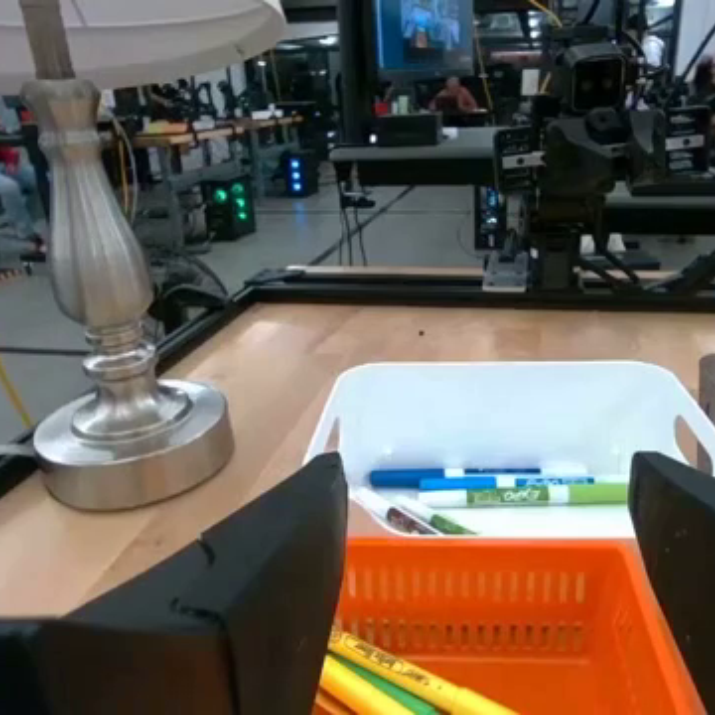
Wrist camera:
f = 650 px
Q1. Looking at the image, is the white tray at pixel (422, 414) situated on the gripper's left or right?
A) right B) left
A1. B

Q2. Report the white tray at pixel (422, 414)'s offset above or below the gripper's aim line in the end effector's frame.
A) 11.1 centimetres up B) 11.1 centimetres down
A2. B

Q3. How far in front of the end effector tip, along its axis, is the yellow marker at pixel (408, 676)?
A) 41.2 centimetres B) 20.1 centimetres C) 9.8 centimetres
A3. C

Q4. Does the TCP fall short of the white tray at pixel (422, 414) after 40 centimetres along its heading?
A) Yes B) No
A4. B

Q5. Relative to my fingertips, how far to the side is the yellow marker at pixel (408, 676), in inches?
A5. 0.7 inches left

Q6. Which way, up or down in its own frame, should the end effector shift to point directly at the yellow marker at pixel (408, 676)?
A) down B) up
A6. A

